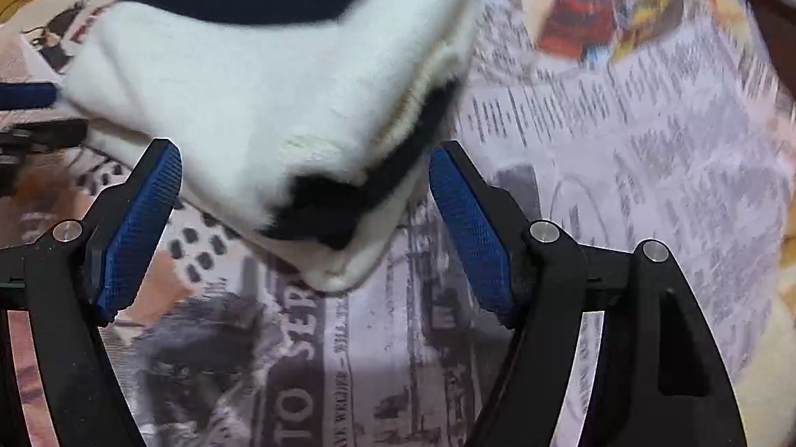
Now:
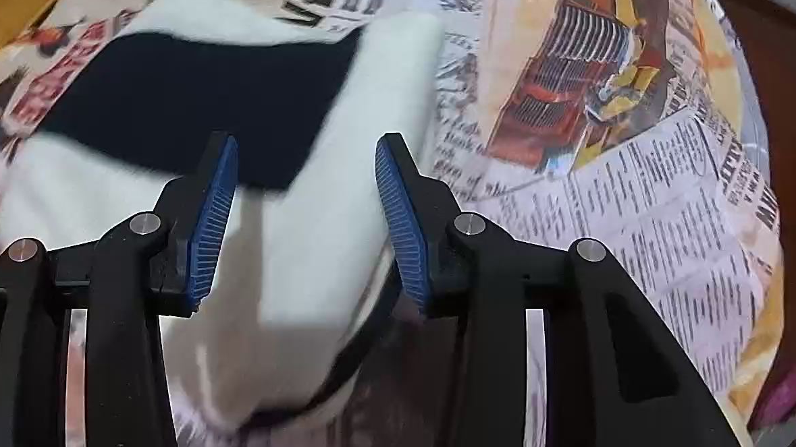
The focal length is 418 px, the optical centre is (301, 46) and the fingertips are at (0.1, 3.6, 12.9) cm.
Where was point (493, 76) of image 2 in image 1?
out of view
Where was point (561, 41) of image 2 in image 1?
out of view
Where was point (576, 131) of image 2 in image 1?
[610, 32]
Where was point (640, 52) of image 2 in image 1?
out of view
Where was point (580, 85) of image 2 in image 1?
[609, 0]
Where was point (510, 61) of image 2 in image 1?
out of view
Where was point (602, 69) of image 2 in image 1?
out of view
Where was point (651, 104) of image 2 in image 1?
[671, 15]
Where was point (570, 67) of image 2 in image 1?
out of view
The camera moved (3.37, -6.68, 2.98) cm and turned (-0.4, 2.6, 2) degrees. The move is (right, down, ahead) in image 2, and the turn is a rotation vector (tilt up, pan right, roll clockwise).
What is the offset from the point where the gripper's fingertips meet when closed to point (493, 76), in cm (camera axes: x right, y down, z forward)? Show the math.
Same point in image 1: out of view, so can't triangulate
Estimated depth ≈ 24.9 cm
Right of the camera ≈ 12.3 cm
Down from the camera ≈ 2.0 cm
Offset = (right, down, depth) − fingertips = (12.3, 2.0, 24.9) − (0.1, 3.6, 12.9) = (12.2, -1.6, 12.0) cm
Would closing now pinch that exact spot? no
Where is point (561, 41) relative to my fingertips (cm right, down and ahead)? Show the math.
Same point in image 1: out of view, so can't triangulate
Estimated depth ≈ 24.2 cm
Right of the camera ≈ 17.5 cm
Down from the camera ≈ -0.3 cm
Offset = (right, down, depth) − fingertips = (17.5, -0.3, 24.2) − (0.1, 3.6, 12.9) = (17.4, -3.9, 11.3) cm
Would closing now pinch that exact spot? no
